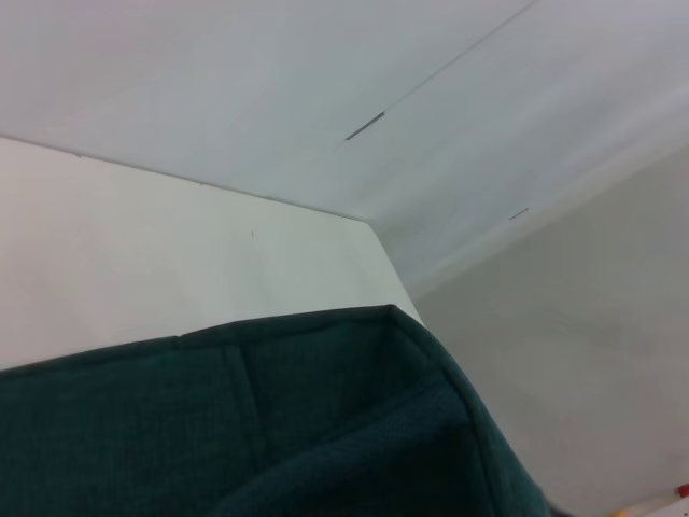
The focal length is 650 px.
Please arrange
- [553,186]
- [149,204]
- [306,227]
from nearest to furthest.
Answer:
[149,204] < [306,227] < [553,186]

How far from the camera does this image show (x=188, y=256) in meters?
0.495

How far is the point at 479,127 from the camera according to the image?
71.3 cm

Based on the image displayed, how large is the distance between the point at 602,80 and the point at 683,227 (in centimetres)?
78.8

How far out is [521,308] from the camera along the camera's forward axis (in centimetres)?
148.1

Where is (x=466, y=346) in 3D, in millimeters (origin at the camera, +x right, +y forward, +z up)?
(299, 1524, -196)

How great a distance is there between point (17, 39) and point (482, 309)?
51.15 inches

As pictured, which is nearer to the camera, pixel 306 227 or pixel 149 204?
pixel 149 204

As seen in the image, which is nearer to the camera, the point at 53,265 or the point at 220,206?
the point at 53,265

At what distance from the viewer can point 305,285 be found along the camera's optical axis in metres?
0.632

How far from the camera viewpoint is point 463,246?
1279mm

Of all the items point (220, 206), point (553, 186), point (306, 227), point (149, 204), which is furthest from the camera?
point (553, 186)

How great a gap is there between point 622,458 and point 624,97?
0.881 metres

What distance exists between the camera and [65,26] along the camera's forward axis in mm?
335

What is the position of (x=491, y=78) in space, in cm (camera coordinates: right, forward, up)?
(14.1, 60.6, 16.9)

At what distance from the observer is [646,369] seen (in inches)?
54.76

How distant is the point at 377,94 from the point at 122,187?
0.713 ft

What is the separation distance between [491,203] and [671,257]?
573 mm

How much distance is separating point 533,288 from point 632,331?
0.218 meters

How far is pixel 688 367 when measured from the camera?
1370 mm

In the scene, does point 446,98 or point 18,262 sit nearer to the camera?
point 18,262

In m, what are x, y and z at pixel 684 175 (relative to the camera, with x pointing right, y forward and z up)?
(0.727, 1.390, 0.182)

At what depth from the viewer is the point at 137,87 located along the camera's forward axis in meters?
0.405
